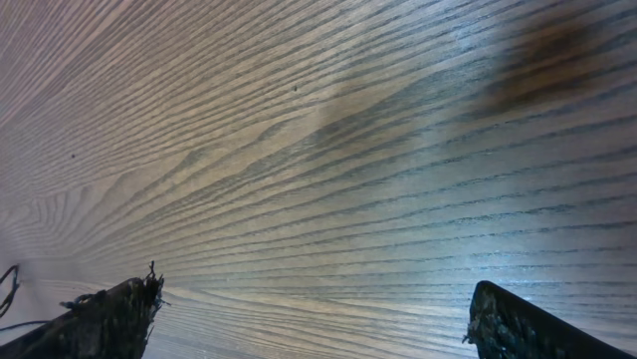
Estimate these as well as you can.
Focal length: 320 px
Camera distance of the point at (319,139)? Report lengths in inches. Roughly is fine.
7in.
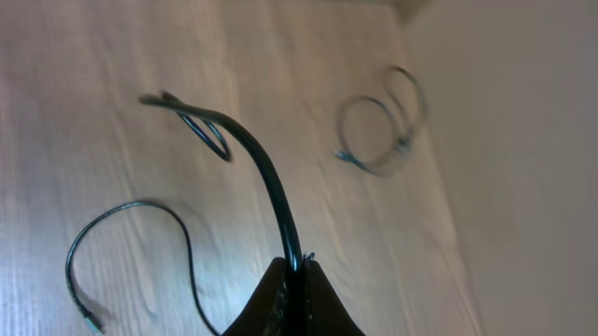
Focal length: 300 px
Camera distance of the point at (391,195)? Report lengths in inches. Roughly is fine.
22in.
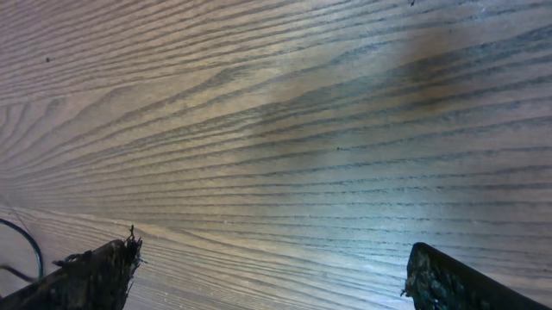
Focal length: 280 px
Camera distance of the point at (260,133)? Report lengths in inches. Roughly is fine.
7in.
